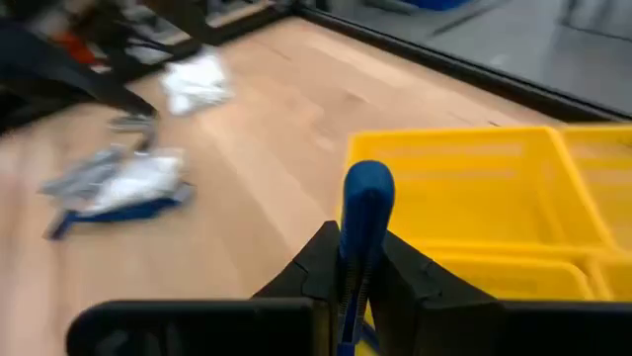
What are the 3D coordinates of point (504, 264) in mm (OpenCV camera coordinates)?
(107, 49, 181)

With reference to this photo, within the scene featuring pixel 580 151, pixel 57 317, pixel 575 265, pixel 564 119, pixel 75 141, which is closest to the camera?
pixel 575 265

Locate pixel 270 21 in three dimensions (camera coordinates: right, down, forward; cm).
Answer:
(-10.5, -34.6, 69.7)

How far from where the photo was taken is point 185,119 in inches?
18.79

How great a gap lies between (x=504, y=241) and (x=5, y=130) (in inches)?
29.95

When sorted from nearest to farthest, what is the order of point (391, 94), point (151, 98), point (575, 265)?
point (575, 265) < point (391, 94) < point (151, 98)

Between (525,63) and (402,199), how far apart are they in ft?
7.068

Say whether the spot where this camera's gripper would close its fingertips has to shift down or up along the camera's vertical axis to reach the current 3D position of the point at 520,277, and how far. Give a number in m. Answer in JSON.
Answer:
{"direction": "down", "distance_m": 0.039}

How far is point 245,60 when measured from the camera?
59.2 centimetres

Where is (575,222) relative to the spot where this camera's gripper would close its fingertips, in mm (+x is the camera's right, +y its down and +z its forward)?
(149, 8, 87)

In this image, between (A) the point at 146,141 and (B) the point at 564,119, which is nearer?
(B) the point at 564,119

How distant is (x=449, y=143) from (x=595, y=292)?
14.0 cm

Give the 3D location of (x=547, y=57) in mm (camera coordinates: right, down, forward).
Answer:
(1407, -743, 1935)

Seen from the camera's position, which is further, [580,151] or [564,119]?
[564,119]

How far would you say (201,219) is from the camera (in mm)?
326

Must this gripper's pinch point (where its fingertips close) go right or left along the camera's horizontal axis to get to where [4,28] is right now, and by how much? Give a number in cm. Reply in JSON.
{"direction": "left", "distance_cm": 18.1}

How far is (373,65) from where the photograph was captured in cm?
48.7

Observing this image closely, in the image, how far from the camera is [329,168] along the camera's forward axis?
13.62 inches

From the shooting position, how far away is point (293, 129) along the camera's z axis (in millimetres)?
408

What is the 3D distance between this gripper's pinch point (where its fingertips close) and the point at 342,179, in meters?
0.222

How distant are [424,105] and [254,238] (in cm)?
26.0

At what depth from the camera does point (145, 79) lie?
61.4 cm

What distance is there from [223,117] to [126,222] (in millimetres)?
194

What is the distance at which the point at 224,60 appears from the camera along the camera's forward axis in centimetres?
60.8

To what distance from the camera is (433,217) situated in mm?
277

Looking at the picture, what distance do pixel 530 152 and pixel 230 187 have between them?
28.5cm
